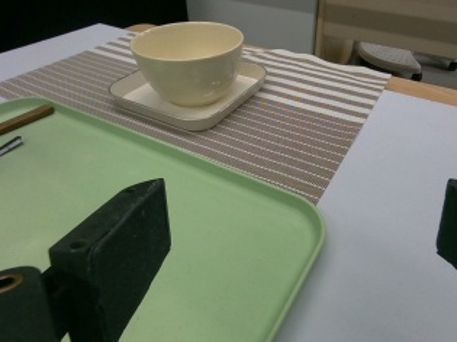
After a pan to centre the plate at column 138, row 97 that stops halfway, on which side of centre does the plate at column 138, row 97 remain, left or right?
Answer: Left
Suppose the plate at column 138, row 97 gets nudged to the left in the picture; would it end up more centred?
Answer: No
